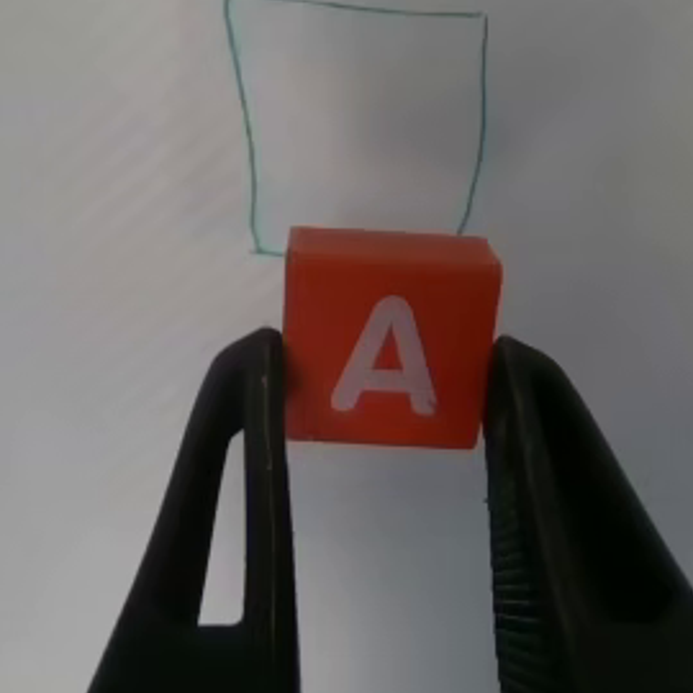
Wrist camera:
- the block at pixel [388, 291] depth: 112 millimetres
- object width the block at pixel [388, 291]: 29 millimetres
